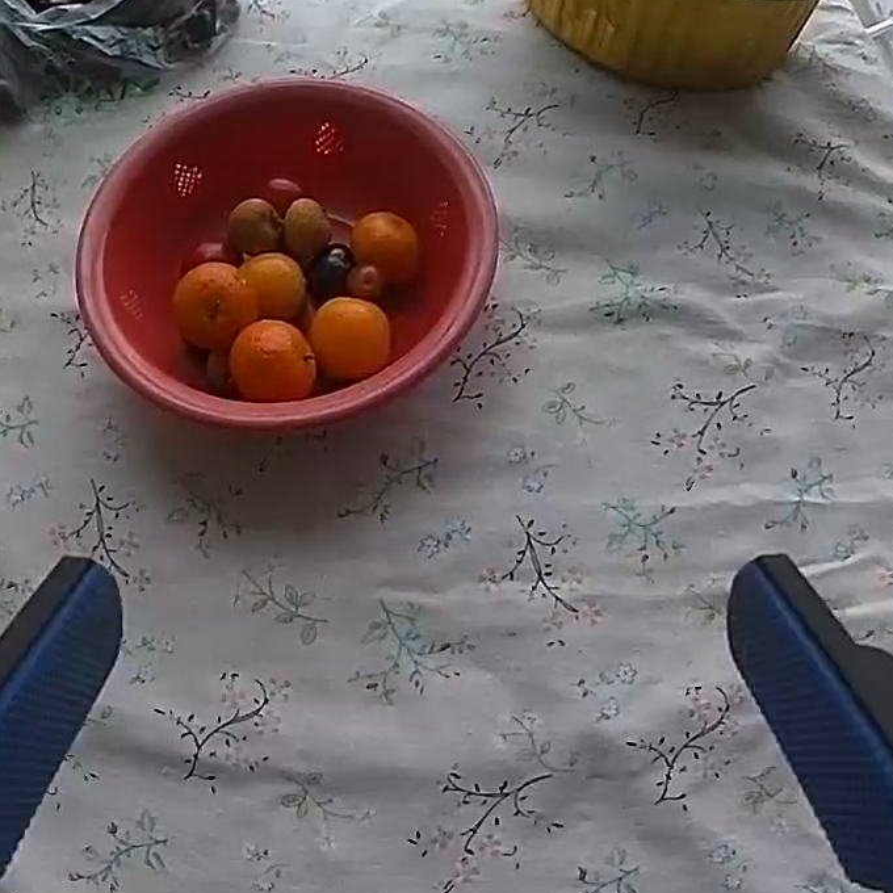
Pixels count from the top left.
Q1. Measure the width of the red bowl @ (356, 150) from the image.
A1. Approximately 195 millimeters

